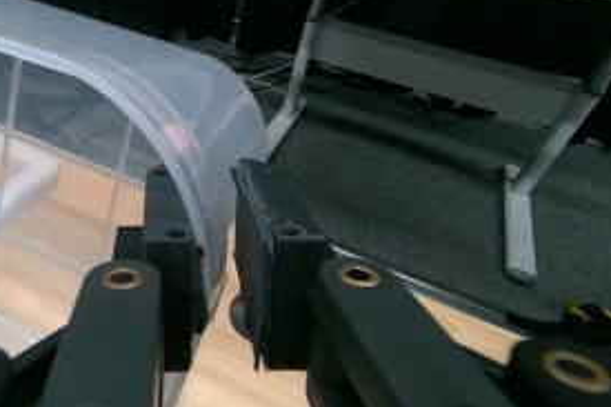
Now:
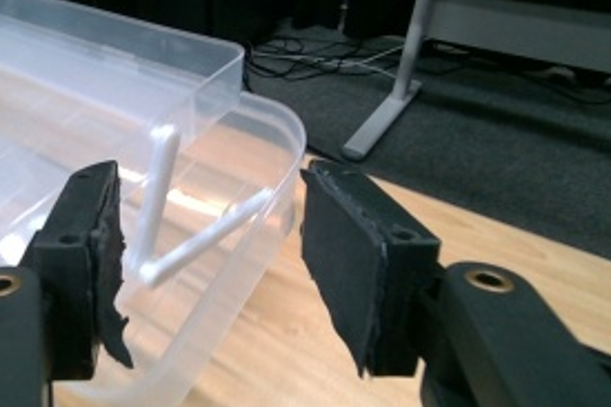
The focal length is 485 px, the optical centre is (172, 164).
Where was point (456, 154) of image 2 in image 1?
[338, 171]
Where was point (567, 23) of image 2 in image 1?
[429, 56]
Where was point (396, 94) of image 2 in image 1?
[286, 111]
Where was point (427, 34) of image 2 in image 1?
[313, 56]
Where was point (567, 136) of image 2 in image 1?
[426, 154]
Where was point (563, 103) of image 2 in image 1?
[422, 123]
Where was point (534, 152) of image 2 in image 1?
[401, 168]
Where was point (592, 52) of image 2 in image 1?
[447, 82]
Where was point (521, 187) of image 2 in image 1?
[392, 202]
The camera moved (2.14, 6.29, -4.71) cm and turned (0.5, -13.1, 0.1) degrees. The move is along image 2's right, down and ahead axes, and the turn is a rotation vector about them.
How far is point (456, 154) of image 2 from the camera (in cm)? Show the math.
Same point in image 1: (338, 171)
Lens distortion: small
With the camera's turn undone = (338, 171) rotated by (-0.5, 13.1, -0.1) degrees = (475, 176)
Disparity in y = 176 - 154 = 22 px
Pixels from centre = 176 - 164 = 12 px
Depth = (focal length × move down - pixels from centre × move ahead) / disparity = (485 × 6.29 - 12 × (-4.71)) / 22 = (3050.65 - (-56.52)) / 22 = 3107.17 / 22 = 141.2 cm
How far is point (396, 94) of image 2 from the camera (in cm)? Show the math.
Same point in image 1: (286, 111)
Lens distortion: small
With the camera's turn undone = (286, 111) rotated by (-0.5, 13.1, -0.1) degrees = (412, 111)
Disparity in y = 111 - 94 = 17 px
Pixels from centre = 111 - 164 = -53 px
Depth = (focal length × move down - pixels from centre × move ahead) / disparity = (485 × 6.29 - (-53) × (-4.71)) / 17 = (3050.65 - 249.63) / 17 = 2801.02 / 17 = 164.8 cm
